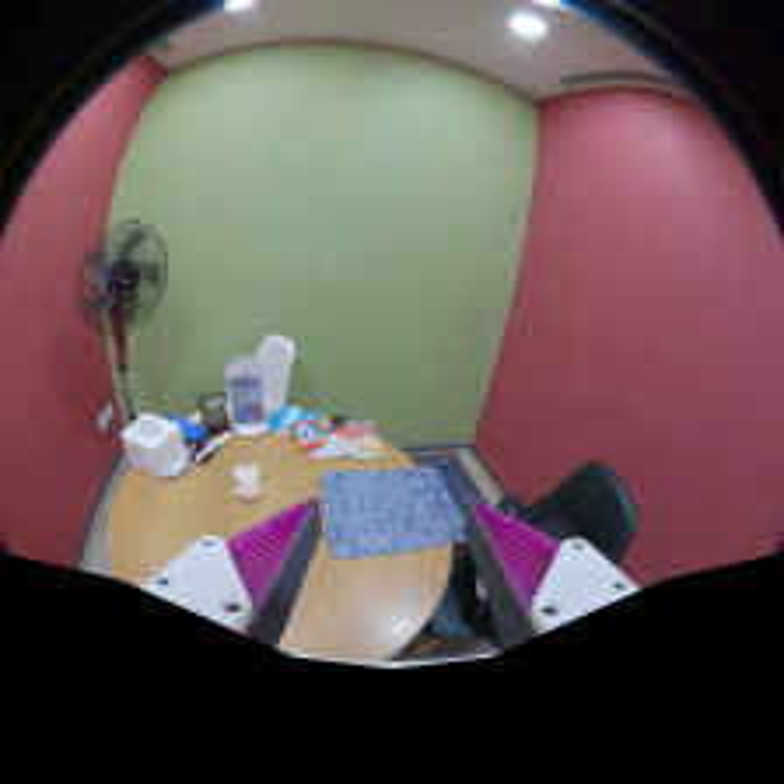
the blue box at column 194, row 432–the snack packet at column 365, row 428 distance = 0.490 m
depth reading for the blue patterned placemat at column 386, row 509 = 0.634 m
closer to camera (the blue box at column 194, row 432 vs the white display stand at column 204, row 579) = The white display stand
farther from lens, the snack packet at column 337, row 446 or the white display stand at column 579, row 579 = The snack packet
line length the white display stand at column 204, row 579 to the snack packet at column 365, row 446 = 0.772 m
